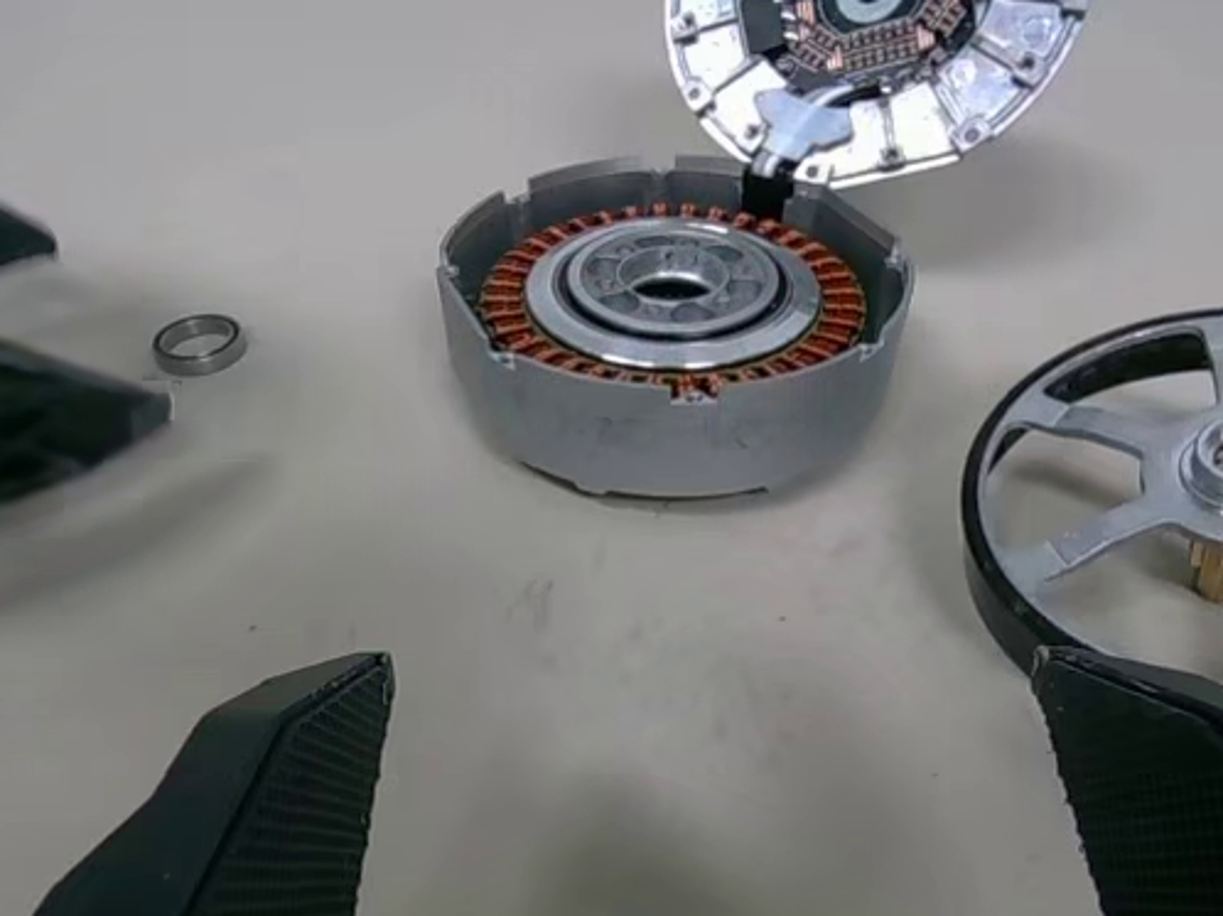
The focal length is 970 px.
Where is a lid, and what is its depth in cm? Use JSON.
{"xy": [841, 87], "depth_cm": 21.7}
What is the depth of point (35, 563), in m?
0.18
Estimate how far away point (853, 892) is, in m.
0.13
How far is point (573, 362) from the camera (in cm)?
18.9
